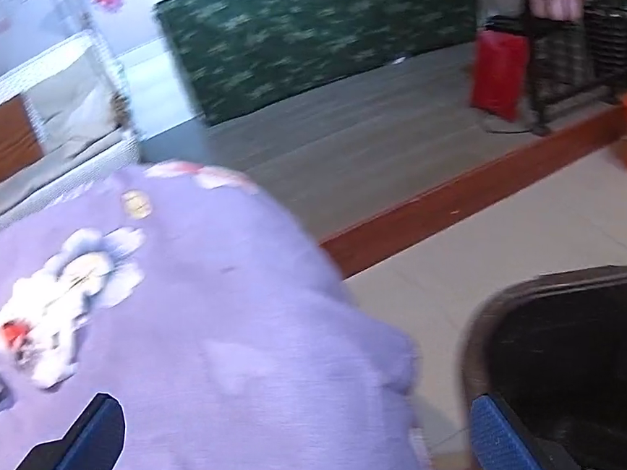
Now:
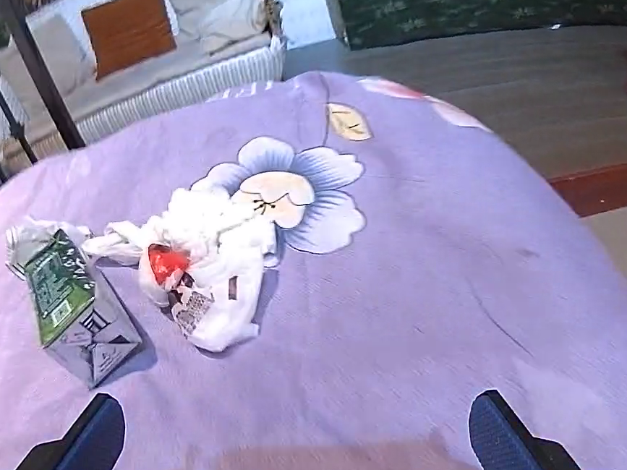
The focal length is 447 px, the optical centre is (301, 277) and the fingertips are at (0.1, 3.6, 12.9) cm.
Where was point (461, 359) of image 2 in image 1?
[177, 350]
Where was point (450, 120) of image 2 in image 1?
[206, 185]
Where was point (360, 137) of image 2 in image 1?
[144, 214]
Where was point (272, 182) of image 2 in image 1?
[84, 262]
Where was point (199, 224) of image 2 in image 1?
[33, 302]
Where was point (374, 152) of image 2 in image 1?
[152, 223]
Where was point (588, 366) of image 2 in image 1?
[252, 333]
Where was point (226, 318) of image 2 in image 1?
[52, 362]
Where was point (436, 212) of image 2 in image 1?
[182, 257]
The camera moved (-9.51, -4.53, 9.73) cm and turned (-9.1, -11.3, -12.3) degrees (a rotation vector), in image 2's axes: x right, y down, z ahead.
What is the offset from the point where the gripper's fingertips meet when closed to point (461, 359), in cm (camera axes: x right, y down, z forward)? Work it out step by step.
In image 1: (177, 350)
Lens distortion: too large to triangulate
Depth ≈ 18.2 cm
Right of the camera ≈ 6.9 cm
Down from the camera ≈ 3.6 cm
From the fingertips = (right, down, depth) − fingertips = (6.9, 3.6, 18.2) − (0.1, 3.6, 12.9) = (6.8, 0.0, 5.3) cm
If I closed now, would that point be between the fingertips? no
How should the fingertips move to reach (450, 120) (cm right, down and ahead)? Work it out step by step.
In image 1: (206, 185)
Lens distortion: too large to triangulate
Depth ≈ 31.3 cm
Right of the camera ≈ 11.4 cm
Down from the camera ≈ -12.0 cm
From the fingertips = (right, down, depth) − fingertips = (11.4, -12.0, 31.3) − (0.1, 3.6, 12.9) = (11.3, -15.6, 18.4) cm
If I closed now, would that point be between the fingertips? no
